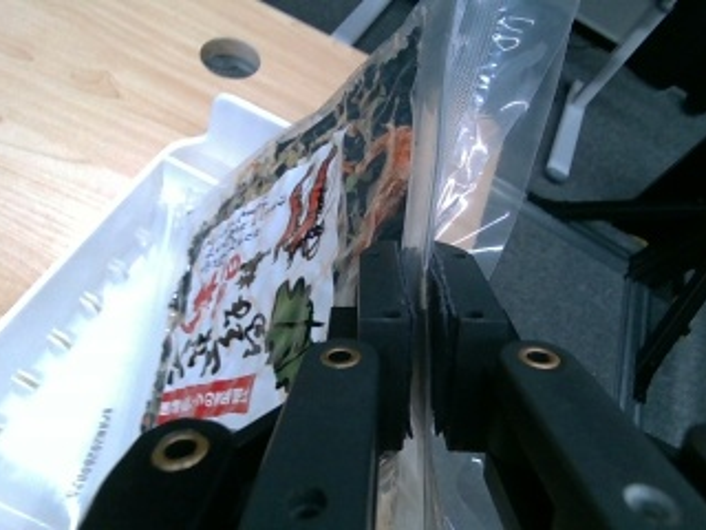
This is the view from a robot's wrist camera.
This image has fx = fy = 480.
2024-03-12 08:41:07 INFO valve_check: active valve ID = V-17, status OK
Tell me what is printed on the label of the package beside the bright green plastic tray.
The plastic tray is white, not green, and the label beside it has dark and red Asian-style lettering, a green leaf and a red strip.
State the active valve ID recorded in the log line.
The active valve ID is V-17.
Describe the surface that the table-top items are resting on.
They are on a light wood-grain tabletop with a round hole in it.
does the tray at (78, 365) sit closer to the lens than the spot at pixel (208, 27) does
yes
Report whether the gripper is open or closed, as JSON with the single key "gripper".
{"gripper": "closed"}
